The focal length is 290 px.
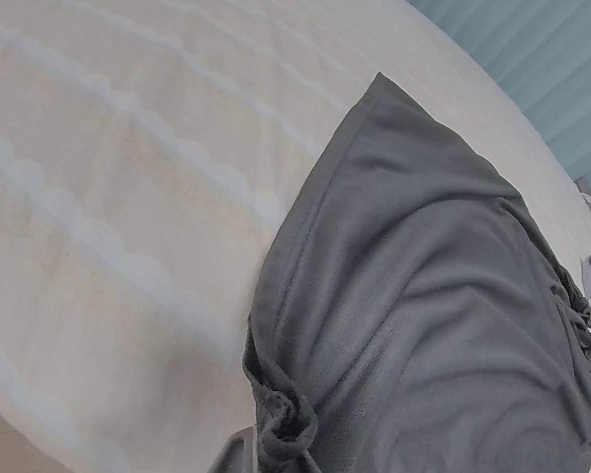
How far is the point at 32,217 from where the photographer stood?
10.6cm

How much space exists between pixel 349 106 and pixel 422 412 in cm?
25.6

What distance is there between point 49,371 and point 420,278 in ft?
0.679

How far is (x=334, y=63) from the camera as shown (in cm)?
30.7

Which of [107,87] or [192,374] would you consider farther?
[107,87]

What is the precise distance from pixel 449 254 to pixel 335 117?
0.475 ft

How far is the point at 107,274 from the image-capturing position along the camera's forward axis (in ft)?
0.372

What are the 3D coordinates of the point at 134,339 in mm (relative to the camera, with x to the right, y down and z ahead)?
(-68, 42, 107)

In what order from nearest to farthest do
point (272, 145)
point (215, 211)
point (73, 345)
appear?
1. point (73, 345)
2. point (215, 211)
3. point (272, 145)

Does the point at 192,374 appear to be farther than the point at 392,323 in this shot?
No

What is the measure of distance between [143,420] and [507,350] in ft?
0.850

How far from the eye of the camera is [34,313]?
9.1cm

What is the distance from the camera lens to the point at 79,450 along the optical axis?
7.8cm

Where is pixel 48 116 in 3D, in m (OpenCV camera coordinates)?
(-0.139, -0.076, 0.132)

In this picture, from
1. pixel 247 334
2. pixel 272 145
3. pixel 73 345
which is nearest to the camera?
pixel 73 345

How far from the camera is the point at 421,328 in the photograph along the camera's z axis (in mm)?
165

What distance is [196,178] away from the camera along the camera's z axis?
158 millimetres

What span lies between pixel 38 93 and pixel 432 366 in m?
0.296

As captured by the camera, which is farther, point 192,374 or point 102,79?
point 102,79

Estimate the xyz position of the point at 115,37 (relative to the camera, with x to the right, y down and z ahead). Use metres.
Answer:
(-0.135, -0.164, 0.186)

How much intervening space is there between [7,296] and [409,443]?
0.704ft

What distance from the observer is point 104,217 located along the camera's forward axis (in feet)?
0.406

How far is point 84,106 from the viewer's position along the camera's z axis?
5.74 inches
